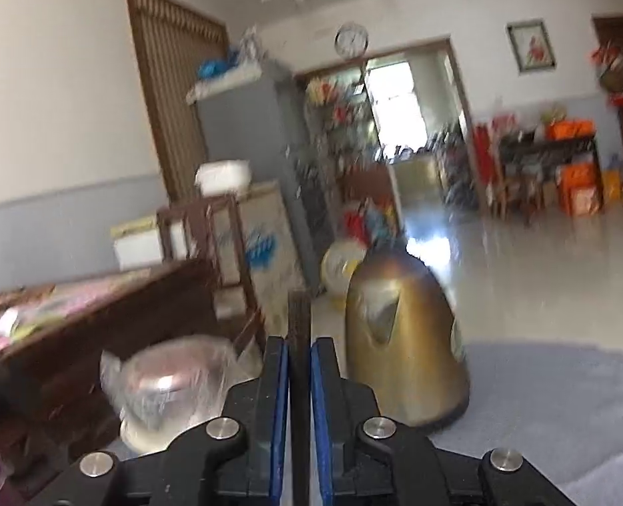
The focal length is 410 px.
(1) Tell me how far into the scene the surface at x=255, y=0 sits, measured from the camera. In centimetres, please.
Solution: 361 cm or so.
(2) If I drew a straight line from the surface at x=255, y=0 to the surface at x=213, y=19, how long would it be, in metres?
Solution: About 0.50 m, straight-line.
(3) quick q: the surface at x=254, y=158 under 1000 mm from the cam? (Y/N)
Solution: N
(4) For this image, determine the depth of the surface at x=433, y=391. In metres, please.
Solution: About 0.42 m from the camera.
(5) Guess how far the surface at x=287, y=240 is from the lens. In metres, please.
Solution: Approximately 2.70 m.
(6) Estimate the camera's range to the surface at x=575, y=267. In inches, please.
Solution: The camera is 90 in from the surface at x=575, y=267.
